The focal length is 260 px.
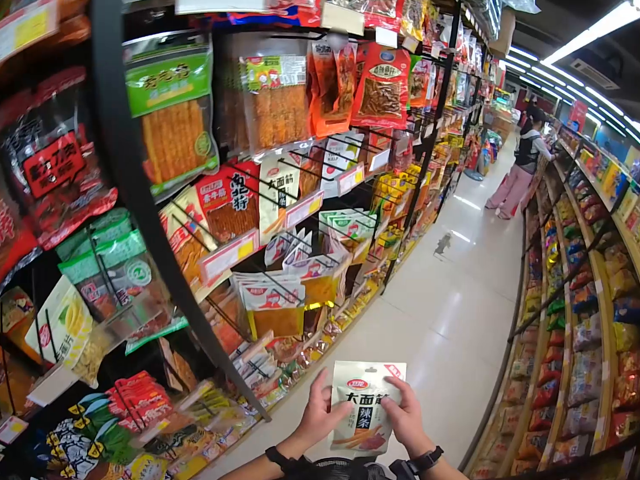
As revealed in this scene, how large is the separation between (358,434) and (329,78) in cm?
77.5

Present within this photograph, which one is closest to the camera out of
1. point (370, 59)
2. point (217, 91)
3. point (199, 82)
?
point (199, 82)

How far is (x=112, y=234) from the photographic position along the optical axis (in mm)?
406

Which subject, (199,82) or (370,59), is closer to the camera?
(199,82)

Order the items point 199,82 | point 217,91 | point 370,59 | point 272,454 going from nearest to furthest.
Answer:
point 199,82
point 272,454
point 217,91
point 370,59

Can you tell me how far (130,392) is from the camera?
0.424m

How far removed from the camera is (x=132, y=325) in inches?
17.36

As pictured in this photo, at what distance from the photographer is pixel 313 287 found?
92.6 cm

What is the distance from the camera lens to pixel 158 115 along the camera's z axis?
0.303 meters

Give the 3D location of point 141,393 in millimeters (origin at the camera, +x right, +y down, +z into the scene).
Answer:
(-435, 378, 448)

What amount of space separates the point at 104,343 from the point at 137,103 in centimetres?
48.1

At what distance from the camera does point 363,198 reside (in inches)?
62.33

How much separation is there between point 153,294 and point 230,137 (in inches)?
14.44

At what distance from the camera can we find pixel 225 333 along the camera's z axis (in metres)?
0.731

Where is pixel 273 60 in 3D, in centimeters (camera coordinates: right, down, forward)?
(-8.4, -33.0, 39.5)

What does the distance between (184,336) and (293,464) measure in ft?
1.759

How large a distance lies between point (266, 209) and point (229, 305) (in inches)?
11.72

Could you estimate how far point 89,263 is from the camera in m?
0.350

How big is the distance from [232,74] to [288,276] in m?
0.585

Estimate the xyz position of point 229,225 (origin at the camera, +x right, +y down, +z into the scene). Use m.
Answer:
(-0.234, -0.036, 0.653)

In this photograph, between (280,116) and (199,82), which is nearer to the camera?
(199,82)

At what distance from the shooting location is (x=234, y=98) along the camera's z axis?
0.440 metres
